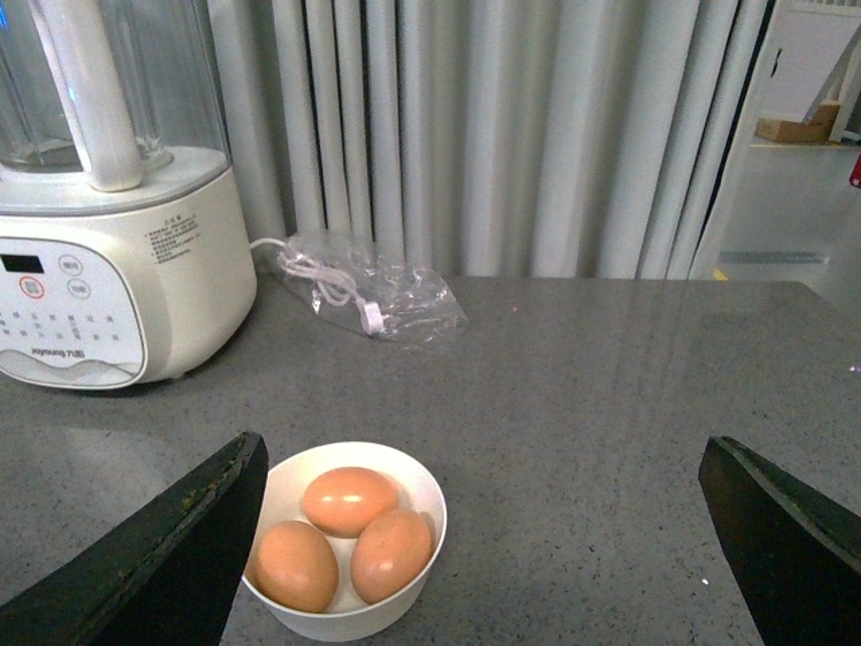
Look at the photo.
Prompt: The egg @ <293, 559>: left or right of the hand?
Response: left

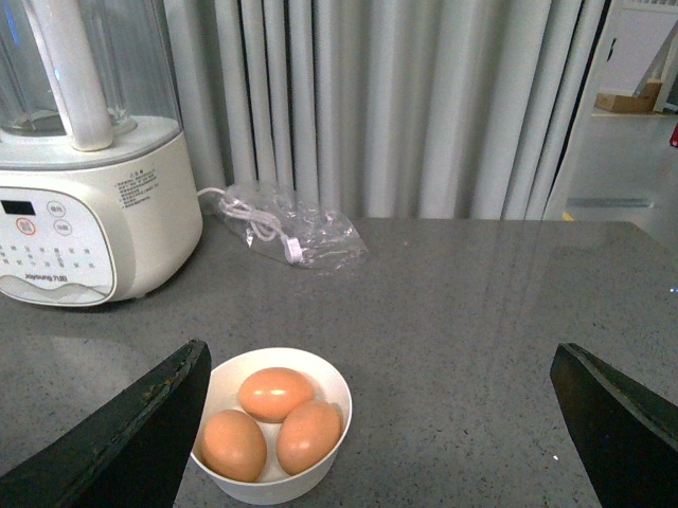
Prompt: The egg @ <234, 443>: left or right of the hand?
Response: left

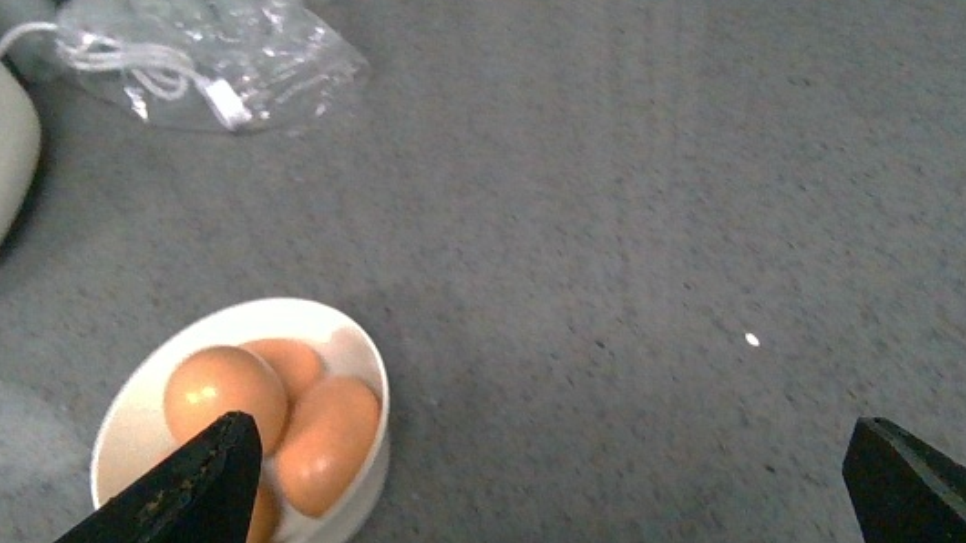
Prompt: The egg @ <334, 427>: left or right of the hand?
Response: left

